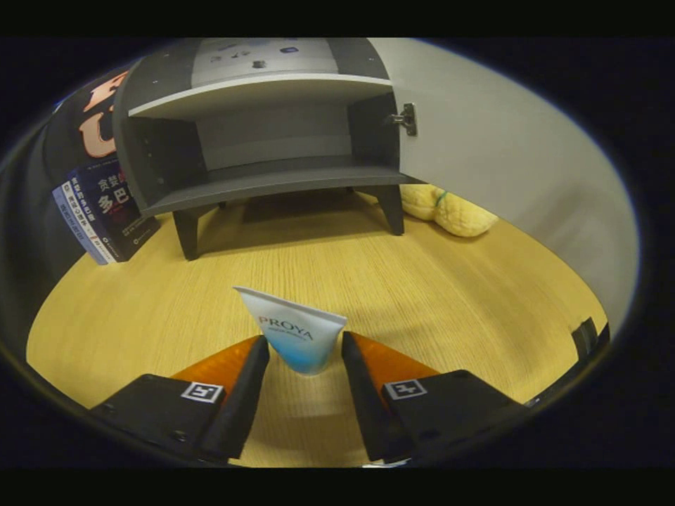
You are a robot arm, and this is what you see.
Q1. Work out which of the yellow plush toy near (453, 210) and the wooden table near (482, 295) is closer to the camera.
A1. The wooden table.

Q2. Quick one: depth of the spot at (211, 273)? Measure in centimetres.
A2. Approximately 25.5 cm.

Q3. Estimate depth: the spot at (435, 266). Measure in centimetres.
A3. Approximately 27.1 cm.

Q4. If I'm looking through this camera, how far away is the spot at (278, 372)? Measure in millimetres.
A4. Approximately 155 mm.

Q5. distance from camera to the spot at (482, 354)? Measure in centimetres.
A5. Approximately 16.8 cm.

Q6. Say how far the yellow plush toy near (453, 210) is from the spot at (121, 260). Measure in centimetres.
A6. Approximately 57.2 cm.

